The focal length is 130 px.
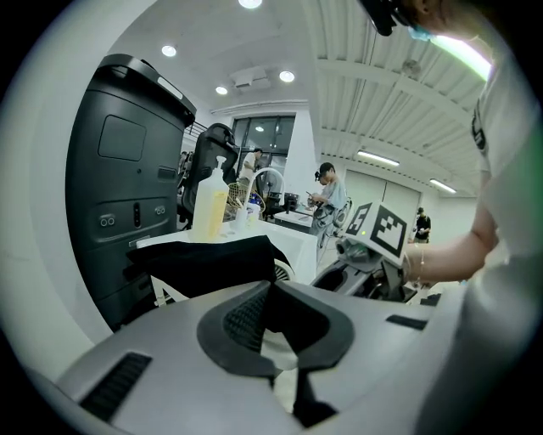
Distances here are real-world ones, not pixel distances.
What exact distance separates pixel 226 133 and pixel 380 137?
347.7cm

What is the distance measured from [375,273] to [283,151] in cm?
573.8

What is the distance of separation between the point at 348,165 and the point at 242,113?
17.543 ft

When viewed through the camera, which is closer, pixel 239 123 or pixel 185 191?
pixel 185 191

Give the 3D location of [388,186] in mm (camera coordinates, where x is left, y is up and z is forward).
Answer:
(-4535, 1203, 3868)

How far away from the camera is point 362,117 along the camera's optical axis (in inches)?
72.48

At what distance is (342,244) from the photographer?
0.600ft

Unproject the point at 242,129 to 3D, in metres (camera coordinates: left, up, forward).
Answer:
(1.443, 4.428, 5.628)

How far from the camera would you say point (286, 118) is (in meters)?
4.791

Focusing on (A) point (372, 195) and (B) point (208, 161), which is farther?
(A) point (372, 195)

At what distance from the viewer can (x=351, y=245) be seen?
169 millimetres

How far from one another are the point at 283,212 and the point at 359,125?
269.8 cm

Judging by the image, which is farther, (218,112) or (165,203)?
(218,112)

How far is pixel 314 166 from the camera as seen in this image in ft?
14.040

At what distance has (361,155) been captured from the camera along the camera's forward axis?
11.654ft

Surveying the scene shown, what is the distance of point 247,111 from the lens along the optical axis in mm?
5000

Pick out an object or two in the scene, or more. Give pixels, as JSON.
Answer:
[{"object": "black cloth bag", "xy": [208, 264]}]

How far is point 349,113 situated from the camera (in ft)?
6.160
